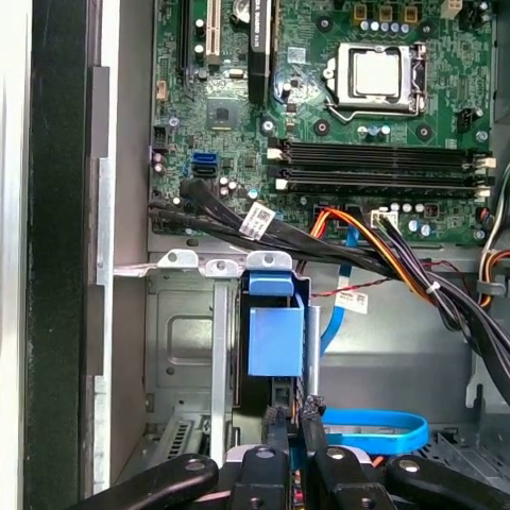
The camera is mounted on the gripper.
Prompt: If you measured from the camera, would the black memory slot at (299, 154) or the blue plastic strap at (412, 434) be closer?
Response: the blue plastic strap

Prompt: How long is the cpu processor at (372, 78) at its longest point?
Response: 7.3 cm

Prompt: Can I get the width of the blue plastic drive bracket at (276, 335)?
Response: 2.0 cm

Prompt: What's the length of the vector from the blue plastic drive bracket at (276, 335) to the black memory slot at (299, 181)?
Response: 14.3 cm

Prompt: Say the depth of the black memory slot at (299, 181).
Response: 27.7 cm

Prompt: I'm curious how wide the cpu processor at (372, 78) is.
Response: 4.8 cm

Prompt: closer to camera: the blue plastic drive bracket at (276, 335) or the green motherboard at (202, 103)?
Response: the blue plastic drive bracket

